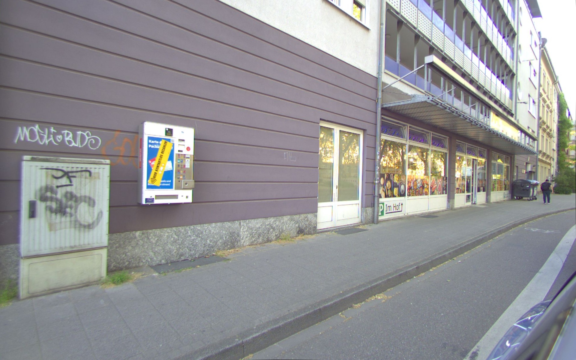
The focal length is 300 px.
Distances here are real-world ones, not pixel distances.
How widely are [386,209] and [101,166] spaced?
759 cm

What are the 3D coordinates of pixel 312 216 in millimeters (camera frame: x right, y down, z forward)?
(614, 835, 6427)

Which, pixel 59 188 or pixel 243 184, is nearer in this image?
pixel 59 188

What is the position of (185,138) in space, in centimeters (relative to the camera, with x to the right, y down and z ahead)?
(-135, -50, 410)

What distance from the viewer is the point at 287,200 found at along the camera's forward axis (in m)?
5.86

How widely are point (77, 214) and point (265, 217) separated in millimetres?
2977

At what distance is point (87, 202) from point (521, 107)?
2827cm

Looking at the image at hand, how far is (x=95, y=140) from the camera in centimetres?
363

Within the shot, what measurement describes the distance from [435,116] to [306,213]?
6.16 m

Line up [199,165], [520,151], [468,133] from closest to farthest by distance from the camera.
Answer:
1. [199,165]
2. [468,133]
3. [520,151]

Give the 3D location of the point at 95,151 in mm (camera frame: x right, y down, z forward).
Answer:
(-2304, -292, 3635)

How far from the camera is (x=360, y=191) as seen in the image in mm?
7924

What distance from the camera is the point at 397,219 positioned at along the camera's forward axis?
29.0ft

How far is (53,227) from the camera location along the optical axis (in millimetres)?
3103

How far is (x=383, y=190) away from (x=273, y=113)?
4686 mm

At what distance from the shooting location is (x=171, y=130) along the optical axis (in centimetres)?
395

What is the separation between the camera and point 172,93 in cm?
429

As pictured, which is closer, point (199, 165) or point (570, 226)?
point (199, 165)

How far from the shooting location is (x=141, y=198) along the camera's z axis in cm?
391

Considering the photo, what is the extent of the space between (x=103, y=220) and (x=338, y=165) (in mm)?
5150

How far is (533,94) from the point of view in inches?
1040

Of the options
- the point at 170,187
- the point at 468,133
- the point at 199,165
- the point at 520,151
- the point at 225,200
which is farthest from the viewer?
the point at 520,151

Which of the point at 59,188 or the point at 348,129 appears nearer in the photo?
the point at 59,188
